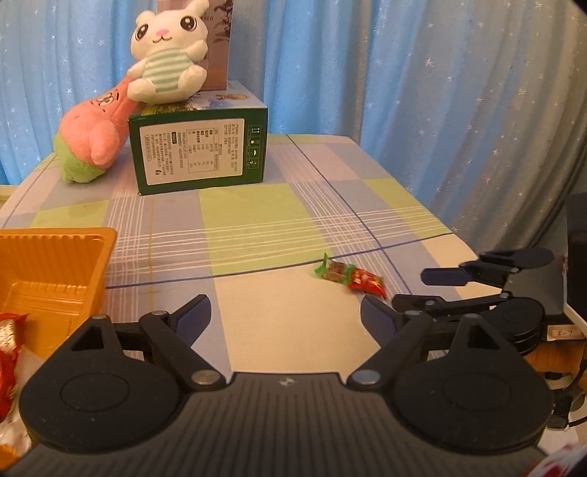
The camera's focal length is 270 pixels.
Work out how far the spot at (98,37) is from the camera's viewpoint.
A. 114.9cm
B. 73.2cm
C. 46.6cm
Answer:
C
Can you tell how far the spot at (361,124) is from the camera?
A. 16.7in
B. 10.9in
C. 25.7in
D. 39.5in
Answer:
C
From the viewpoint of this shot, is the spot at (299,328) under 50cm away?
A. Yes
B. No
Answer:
A
